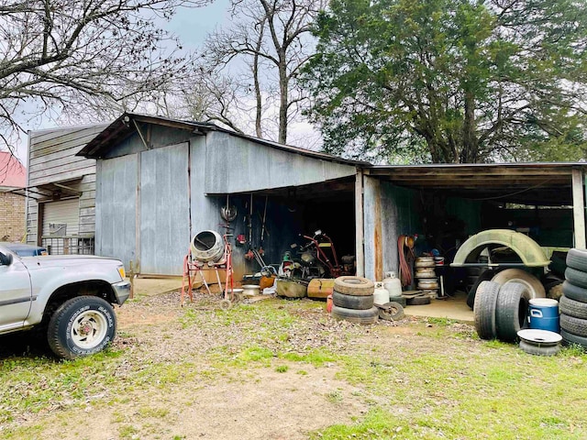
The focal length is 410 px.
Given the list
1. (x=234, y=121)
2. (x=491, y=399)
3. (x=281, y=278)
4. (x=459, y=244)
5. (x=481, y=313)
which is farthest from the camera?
(x=234, y=121)

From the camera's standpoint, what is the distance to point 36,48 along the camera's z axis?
21.5ft

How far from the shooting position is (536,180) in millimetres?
7715

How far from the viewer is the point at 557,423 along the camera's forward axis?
9.79 ft

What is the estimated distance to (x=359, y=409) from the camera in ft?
10.6

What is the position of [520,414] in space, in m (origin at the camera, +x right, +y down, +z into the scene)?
(1.74, 1.49, 3.11)

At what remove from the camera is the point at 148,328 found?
598 cm

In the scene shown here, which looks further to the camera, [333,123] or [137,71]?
[333,123]

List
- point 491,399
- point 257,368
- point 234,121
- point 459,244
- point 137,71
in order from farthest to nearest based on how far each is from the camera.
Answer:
point 234,121 > point 459,244 > point 137,71 > point 257,368 > point 491,399

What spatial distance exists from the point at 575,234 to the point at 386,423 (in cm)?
499

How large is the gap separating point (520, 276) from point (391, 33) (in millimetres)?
9648

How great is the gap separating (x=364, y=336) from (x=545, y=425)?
110 inches

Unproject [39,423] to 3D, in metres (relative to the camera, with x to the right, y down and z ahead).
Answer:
(-1.87, 1.50, 2.99)

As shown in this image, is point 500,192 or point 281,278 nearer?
point 281,278

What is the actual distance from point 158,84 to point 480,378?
21.8 ft

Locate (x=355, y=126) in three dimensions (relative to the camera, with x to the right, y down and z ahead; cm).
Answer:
(230, -346, 1508)

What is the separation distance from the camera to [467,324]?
6.25 metres

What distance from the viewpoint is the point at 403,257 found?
886 centimetres

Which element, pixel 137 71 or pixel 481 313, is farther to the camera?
pixel 137 71

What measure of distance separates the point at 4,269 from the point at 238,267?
646cm

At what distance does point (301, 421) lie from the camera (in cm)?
303

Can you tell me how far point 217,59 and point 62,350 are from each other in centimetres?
1727

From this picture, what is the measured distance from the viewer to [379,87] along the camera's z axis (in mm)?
13891
